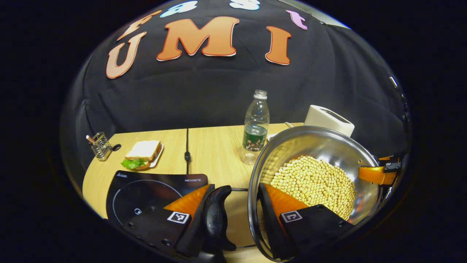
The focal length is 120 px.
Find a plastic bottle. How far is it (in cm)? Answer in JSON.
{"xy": [257, 117], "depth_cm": 26.9}
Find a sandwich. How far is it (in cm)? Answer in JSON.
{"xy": [140, 156], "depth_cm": 25.5}
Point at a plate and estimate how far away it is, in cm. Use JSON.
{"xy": [154, 161], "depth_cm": 28.9}
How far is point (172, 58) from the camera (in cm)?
33.2
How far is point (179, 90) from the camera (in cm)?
42.8
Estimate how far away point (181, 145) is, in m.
0.403
